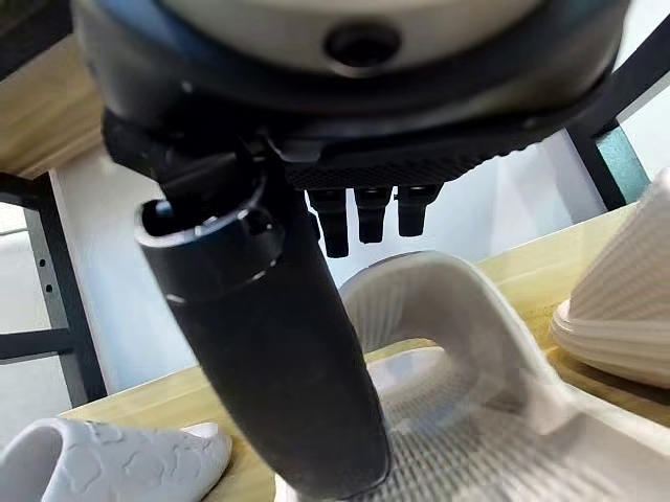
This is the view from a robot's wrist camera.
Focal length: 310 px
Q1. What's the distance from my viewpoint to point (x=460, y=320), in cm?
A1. 13.9 cm

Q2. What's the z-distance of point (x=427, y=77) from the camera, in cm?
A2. 4.4 cm

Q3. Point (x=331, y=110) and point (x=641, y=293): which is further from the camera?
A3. point (x=641, y=293)

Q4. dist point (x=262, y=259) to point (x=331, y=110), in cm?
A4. 2.7 cm

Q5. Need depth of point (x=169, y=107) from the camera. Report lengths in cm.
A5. 4.8 cm

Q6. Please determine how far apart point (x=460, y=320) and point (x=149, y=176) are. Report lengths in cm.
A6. 12.8 cm

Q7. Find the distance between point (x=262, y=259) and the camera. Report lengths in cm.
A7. 5.5 cm

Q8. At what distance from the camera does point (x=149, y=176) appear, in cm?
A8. 5.7 cm

